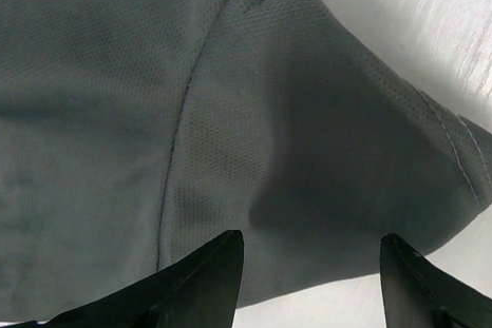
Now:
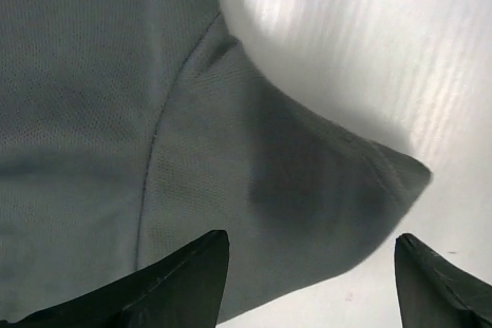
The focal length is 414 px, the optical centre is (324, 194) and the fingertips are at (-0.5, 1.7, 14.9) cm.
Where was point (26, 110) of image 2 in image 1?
[44, 42]
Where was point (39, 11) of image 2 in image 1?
out of view
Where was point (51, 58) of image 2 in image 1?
out of view
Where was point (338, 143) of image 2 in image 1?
[417, 113]
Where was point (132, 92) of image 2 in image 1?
[166, 27]
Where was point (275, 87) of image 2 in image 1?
[343, 28]
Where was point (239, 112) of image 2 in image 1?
[294, 61]
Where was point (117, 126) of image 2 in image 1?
[146, 68]
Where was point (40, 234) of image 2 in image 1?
[59, 187]
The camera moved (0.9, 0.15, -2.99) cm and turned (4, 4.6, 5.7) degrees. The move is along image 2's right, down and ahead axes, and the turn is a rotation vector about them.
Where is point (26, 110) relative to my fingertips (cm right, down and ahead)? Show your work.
Same point in image 1: (44, 42)
Lens distortion: small
Corrected for the turn = (44, 42) rotated by (-4, -4.6, -5.7) degrees = (-14, 97)
Parallax in x = -14 - 26 = -40 px
Pixels from centre = -14 - 324 = -338 px
Depth = (focal length * move right - pixels from centre * move ahead) / parallax = (414 * 0.9 - (-338) * (-2.99)) / (-40) = (372.6 - 1010.62) / (-40) = -638.02 / (-40) = 16.0 cm
Right of the camera ~ -11.7 cm
Down from the camera ~ -3.3 cm
Offset = (right, down, depth) - fingertips = (-11.7, -3.3, 16.0) - (-0.5, 1.7, 14.9) = (-11.2, -5.0, 1.1) cm
Between the fingers? no
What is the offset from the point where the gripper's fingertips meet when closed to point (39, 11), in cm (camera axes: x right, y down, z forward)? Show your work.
Same point in image 1: out of view, so can't triangulate
Estimated depth ~ 14.7 cm
Right of the camera ~ -10.3 cm
Down from the camera ~ -6.6 cm
Offset = (right, down, depth) - fingertips = (-10.3, -6.6, 14.7) - (-0.5, 1.7, 14.9) = (-9.8, -8.3, -0.2) cm
Between the fingers? no
